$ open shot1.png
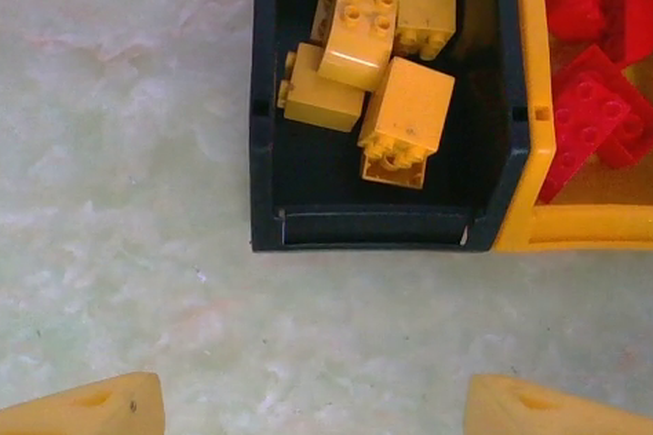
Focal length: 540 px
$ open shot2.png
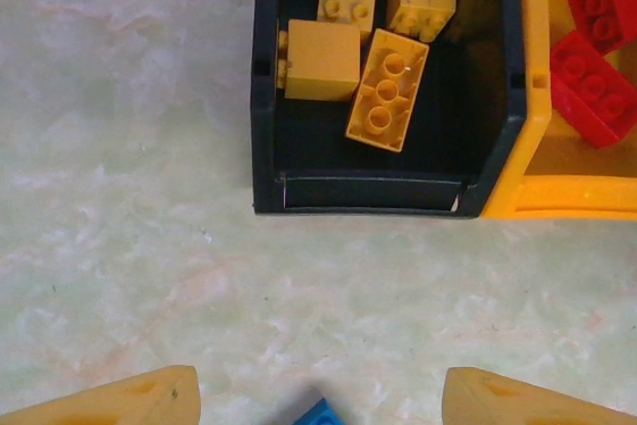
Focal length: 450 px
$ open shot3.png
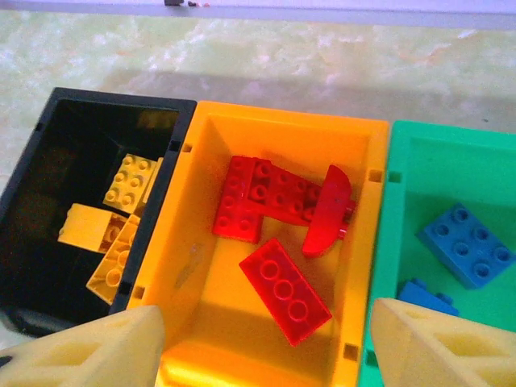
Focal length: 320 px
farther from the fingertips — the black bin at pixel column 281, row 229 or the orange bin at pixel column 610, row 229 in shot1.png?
orange bin
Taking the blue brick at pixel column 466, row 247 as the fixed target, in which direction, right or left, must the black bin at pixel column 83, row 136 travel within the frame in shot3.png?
right
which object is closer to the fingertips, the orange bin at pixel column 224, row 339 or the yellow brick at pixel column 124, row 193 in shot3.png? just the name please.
orange bin
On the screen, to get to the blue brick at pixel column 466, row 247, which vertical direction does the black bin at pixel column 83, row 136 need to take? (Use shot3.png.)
down
